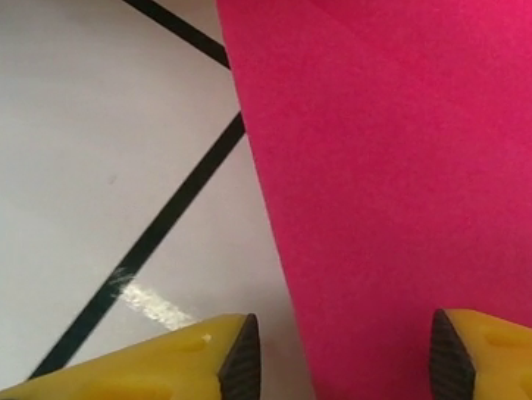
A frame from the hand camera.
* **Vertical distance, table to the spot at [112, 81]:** 0.0 cm
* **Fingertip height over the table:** 1.7 cm
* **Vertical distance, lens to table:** 11.4 cm
